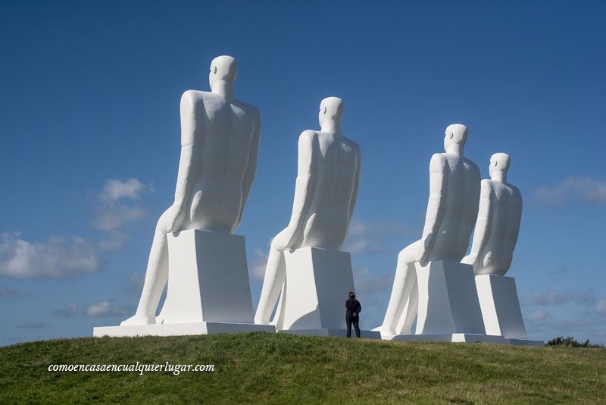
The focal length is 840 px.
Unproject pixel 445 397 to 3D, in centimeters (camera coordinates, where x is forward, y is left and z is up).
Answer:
(1394, -237, -323)

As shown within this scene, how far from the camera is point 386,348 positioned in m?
16.5

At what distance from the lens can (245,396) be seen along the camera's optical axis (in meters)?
14.1

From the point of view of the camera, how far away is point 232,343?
52.4 feet

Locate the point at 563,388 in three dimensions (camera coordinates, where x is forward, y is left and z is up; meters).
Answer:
(15.38, -4.79, -3.41)

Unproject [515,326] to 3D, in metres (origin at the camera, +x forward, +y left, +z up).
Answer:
(25.80, -6.54, -3.81)

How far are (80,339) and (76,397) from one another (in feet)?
10.9

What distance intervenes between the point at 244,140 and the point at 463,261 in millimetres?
9815

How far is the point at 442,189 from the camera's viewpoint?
73.8 feet

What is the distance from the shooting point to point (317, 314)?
19.8 metres

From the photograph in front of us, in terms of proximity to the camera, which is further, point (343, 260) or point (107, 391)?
point (343, 260)

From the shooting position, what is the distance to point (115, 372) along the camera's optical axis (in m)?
15.0

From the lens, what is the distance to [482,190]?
2570 cm

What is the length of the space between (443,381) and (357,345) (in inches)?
80.8

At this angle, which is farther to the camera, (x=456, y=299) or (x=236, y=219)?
(x=456, y=299)

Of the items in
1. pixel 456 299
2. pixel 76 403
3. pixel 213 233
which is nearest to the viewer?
pixel 76 403

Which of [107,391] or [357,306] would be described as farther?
[357,306]

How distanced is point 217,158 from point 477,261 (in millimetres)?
10323

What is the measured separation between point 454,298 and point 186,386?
33.3 feet

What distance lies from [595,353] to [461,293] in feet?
13.0

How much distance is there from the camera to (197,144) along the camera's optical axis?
18.3 meters

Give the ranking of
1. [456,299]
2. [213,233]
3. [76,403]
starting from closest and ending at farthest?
[76,403], [213,233], [456,299]

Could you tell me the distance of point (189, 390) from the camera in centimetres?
1421
